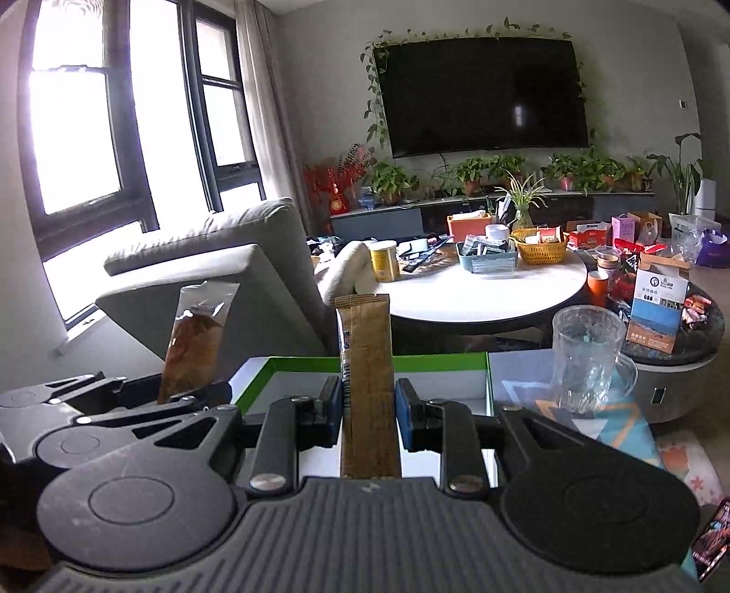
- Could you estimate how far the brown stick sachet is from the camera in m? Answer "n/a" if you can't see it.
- 0.13 m
